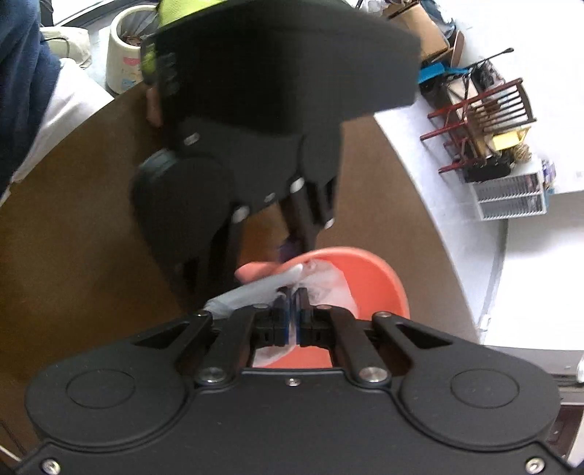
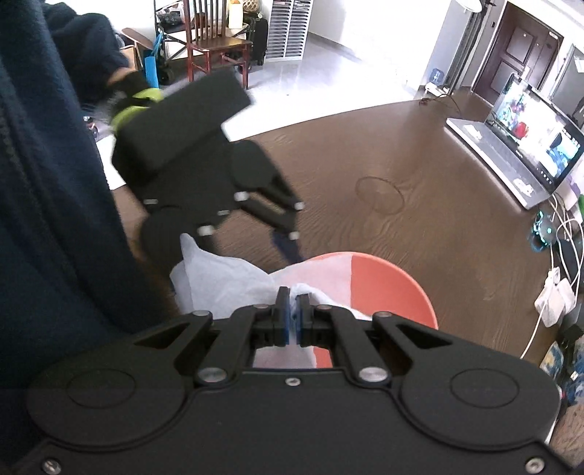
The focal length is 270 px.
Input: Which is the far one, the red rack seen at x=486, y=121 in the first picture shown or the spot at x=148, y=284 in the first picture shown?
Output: the red rack seen at x=486, y=121 in the first picture shown
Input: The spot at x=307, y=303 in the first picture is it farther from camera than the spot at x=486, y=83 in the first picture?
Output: no
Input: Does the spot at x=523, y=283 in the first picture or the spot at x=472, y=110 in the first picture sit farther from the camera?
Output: the spot at x=523, y=283 in the first picture
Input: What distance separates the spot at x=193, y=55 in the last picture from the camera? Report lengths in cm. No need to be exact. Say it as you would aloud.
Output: one hundred ninety-four centimetres
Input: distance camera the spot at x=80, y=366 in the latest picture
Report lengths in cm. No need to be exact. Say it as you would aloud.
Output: five centimetres
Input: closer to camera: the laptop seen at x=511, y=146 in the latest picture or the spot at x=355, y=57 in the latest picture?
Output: the laptop seen at x=511, y=146 in the latest picture
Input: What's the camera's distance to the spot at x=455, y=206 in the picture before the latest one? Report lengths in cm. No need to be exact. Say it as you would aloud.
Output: two hundred twenty centimetres
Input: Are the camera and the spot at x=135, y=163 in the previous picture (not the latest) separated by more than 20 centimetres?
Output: no
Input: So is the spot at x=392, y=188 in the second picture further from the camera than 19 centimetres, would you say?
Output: yes
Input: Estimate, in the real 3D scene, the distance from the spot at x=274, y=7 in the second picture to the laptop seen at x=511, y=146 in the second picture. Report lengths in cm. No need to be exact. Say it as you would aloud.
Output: two hundred sixty-four centimetres
